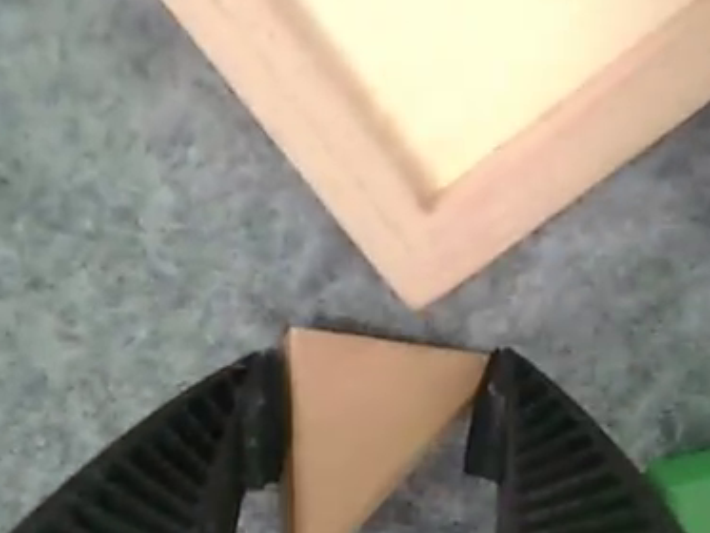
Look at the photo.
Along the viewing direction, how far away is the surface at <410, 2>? ~11.2 centimeters.
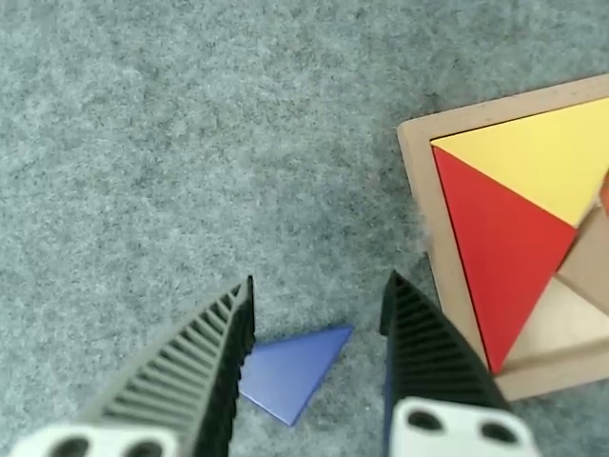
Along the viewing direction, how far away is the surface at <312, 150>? ~19.3 centimeters.
